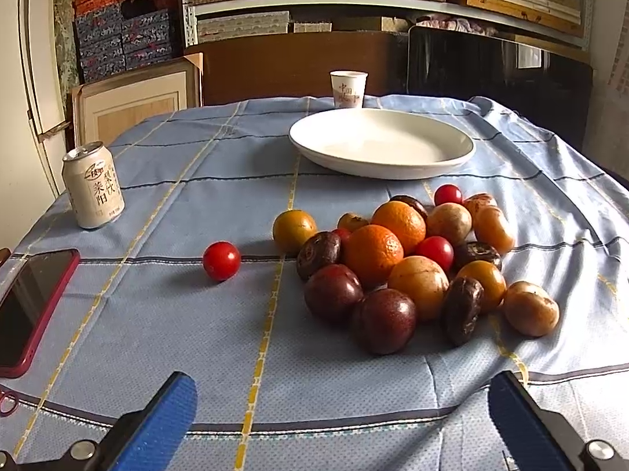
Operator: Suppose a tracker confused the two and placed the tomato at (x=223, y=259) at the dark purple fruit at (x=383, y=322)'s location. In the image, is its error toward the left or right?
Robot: right
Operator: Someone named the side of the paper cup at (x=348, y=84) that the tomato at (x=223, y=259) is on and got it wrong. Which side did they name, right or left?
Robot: right
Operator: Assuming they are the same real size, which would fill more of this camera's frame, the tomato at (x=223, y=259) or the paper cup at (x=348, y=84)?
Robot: the tomato
